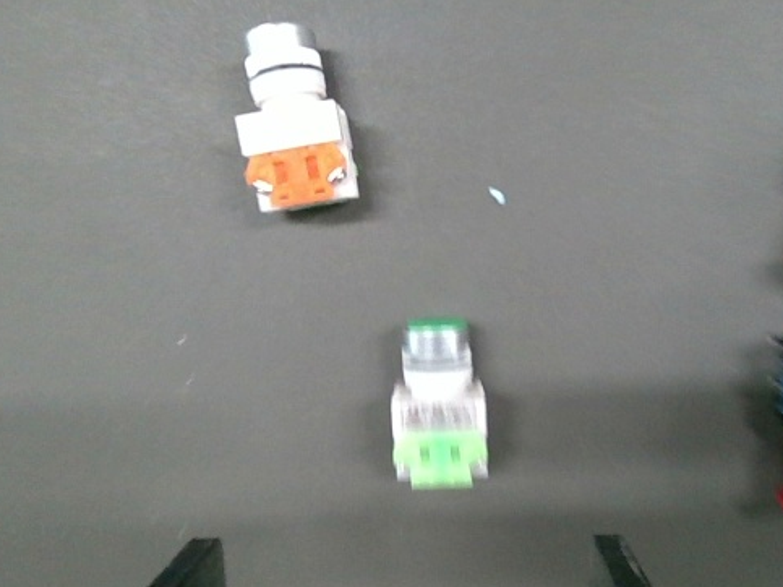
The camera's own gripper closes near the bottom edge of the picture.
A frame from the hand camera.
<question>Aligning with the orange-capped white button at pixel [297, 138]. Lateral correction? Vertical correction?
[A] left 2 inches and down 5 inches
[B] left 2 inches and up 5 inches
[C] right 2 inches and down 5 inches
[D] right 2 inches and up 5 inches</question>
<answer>[B]</answer>
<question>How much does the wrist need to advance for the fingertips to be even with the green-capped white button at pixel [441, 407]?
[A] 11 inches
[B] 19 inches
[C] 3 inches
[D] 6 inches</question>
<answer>[C]</answer>
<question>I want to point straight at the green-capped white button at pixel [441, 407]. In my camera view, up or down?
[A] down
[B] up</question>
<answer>[B]</answer>
